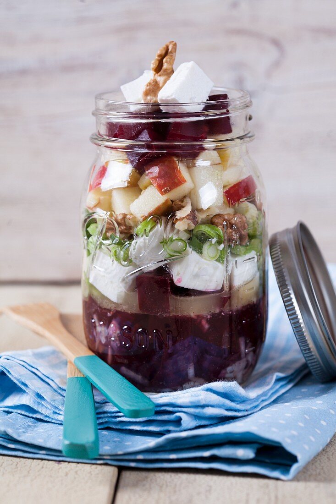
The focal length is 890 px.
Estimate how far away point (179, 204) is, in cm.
39.7
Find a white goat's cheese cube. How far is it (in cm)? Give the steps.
Location: (197, 272)
Edge pixels: (169, 266), (223, 277)
Span in pixels = sqrt((223 - 169)^2 + (277 - 266)^2) = 55 px
Actual span ≈ 2.5 cm
Distance = focal length * actual span / span in pixels = 890 * 2.5 / 55 = 40.5 cm
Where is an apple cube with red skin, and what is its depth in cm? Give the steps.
Location: (170, 177)
Edge pixels: (150, 162), (189, 192)
Span in pixels = sqrt((189 - 150)^2 + (192 - 162)^2) = 49 px
Actual span ≈ 2.1 cm
Distance = focal length * actual span / span in pixels = 890 * 2.1 / 49 = 38.1 cm
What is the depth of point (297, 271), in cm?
42.8
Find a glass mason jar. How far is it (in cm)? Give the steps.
Location: (175, 241)
Edge pixels: (172, 105), (177, 387)
Span in pixels = sqrt((177 - 172)^2 + (387 - 105)^2) = 282 px
Actual span ≈ 13.0 cm
Distance = focal length * actual span / span in pixels = 890 * 13.0 / 282 = 41.0 cm
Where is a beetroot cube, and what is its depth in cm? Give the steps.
Location: (218, 121)
Edge pixels: (217, 94), (219, 134)
Span in pixels = sqrt((219 - 217)^2 + (134 - 94)^2) = 40 px
Actual span ≈ 1.8 cm
Distance = focal length * actual span / span in pixels = 890 * 1.8 / 40 = 40.0 cm
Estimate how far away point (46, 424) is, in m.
0.402
